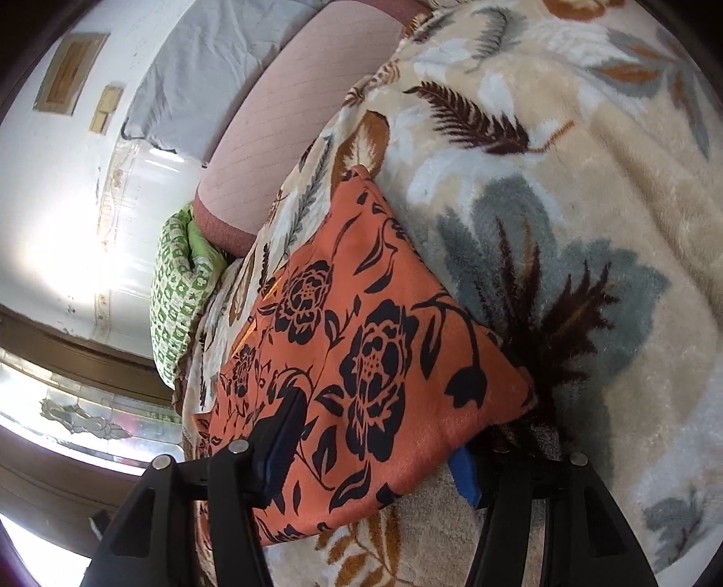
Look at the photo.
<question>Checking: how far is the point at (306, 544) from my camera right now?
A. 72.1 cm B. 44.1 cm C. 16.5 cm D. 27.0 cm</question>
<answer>C</answer>
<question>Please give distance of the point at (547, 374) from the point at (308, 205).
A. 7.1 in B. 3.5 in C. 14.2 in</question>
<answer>C</answer>
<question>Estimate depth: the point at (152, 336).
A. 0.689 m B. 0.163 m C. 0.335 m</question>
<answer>A</answer>
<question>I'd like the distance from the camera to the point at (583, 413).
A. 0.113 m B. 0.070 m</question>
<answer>B</answer>
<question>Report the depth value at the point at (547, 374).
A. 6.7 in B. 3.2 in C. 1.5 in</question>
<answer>B</answer>
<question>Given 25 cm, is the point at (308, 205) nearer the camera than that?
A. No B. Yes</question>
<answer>A</answer>
